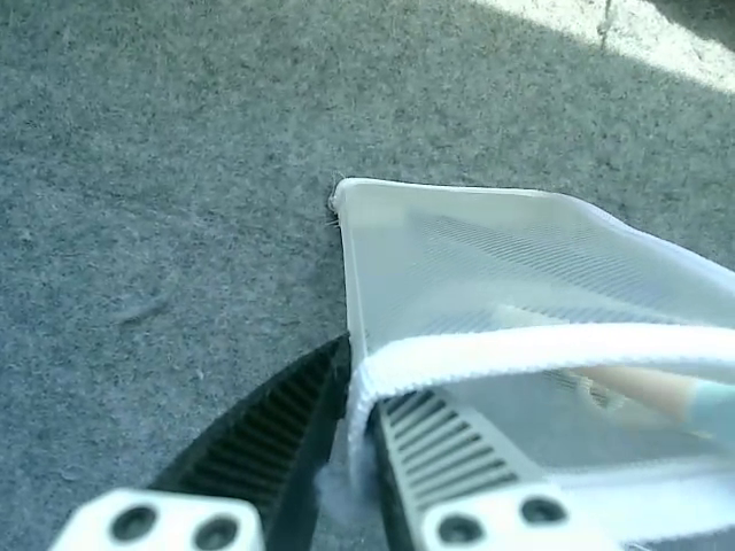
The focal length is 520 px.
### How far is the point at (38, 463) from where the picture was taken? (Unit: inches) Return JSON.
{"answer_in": 11.1}

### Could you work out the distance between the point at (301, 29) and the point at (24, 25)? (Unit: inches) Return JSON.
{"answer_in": 6.0}

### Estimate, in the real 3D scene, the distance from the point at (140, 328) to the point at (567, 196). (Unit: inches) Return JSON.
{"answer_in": 10.0}

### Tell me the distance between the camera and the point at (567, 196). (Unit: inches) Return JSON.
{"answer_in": 11.9}

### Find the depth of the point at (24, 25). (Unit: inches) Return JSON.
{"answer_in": 11.3}

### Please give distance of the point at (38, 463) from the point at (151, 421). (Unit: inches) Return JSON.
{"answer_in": 2.5}

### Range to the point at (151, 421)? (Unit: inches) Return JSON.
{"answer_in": 11.3}

